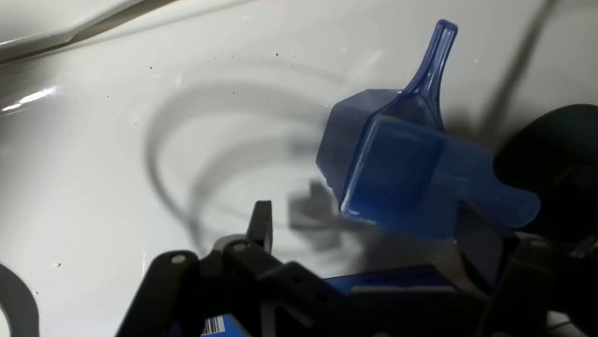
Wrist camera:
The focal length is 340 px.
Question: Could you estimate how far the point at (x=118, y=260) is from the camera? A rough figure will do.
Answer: 254 millimetres.

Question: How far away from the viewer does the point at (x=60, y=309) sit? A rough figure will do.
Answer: 252 millimetres.

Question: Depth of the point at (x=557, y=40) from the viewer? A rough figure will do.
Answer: 322 millimetres.

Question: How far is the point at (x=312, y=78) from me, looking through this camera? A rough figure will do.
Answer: 254 millimetres.

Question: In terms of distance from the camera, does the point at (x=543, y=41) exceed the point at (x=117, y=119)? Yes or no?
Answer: Yes.

